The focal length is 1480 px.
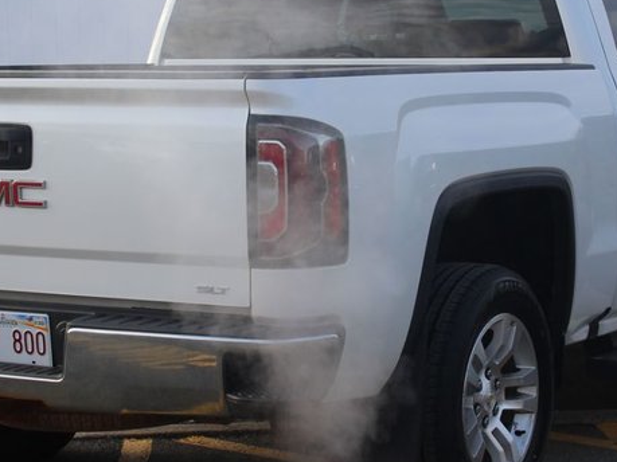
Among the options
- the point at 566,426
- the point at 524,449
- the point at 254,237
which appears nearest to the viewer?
the point at 254,237

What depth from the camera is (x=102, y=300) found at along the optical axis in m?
4.14

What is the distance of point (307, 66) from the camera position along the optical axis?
428 cm

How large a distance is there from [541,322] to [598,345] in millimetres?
765

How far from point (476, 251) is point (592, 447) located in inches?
44.8

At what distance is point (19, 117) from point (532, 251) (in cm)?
181

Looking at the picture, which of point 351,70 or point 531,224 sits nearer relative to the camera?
point 351,70

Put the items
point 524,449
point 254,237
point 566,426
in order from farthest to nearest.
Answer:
point 566,426
point 524,449
point 254,237

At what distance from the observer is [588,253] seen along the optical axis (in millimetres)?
4958

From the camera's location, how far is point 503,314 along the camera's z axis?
4579mm

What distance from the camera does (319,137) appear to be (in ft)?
12.7

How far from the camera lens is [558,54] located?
5179 mm

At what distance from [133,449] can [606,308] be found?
1.88 m

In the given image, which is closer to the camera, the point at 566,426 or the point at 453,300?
the point at 453,300

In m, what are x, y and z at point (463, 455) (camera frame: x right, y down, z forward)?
(0.45, 0.66, 4.35)

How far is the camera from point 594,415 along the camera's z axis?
6.12m

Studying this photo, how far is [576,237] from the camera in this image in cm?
487

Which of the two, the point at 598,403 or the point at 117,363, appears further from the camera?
the point at 598,403

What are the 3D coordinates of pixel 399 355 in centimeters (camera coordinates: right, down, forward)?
(26, 35, 418)

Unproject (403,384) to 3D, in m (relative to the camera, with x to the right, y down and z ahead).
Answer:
(0.27, 0.43, 4.19)

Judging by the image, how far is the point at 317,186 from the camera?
388 cm

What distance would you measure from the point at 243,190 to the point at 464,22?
1765 millimetres

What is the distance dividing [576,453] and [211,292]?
2.09m
